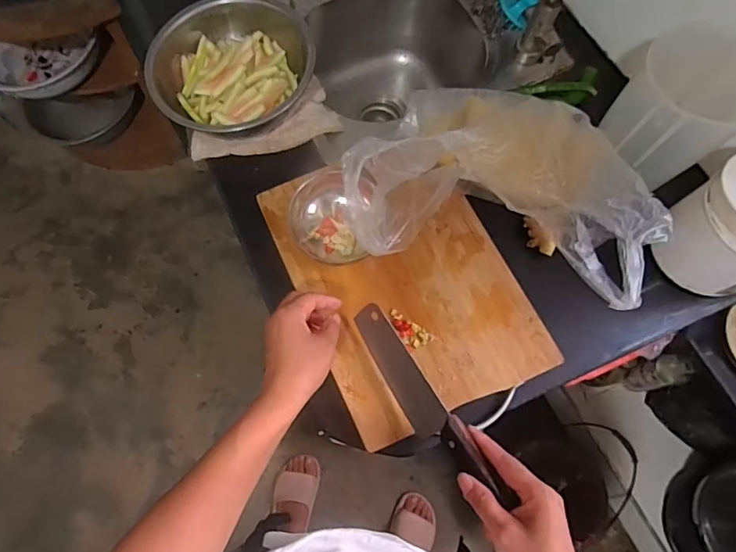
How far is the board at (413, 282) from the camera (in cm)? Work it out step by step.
Edge pixels: (297, 178), (413, 433)
Real size: about 33.6 cm
Size in pixels = sqrt((413 - 297)^2 + (433 - 178)^2) = 280 px
Focal length: about 470 px
Depth = focal length * real size / size in pixels = 470 * 33.6 / 280 = 56.4 cm
